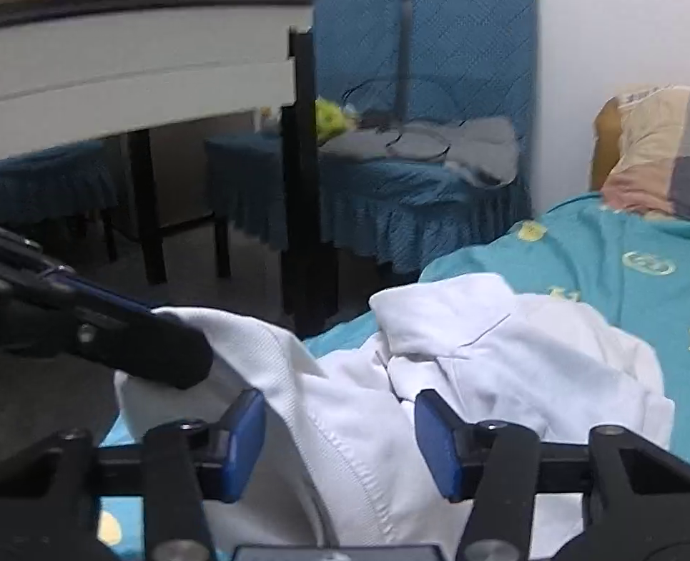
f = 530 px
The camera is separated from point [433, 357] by 26.6 centimeters.
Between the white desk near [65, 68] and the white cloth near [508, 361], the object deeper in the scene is the white desk.
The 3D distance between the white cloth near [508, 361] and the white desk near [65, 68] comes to 58.0 centimeters.
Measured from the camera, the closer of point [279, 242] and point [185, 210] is point [279, 242].
